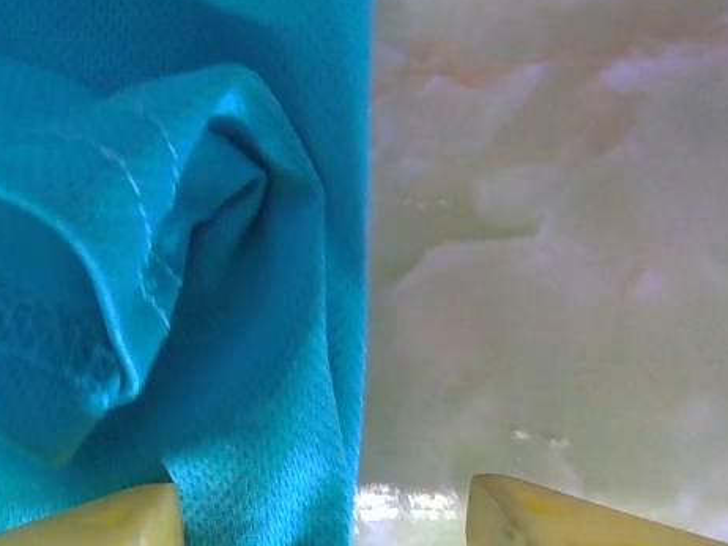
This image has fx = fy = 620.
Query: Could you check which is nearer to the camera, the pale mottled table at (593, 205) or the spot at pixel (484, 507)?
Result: spot at pixel (484, 507)
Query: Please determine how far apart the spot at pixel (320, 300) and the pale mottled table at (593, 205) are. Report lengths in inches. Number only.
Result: 2.0
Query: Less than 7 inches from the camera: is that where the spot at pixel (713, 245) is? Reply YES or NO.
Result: YES
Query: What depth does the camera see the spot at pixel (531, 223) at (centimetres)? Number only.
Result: 10.9
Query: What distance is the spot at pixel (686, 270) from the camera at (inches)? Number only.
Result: 4.4
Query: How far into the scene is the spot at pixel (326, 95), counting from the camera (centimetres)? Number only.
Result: 9.9
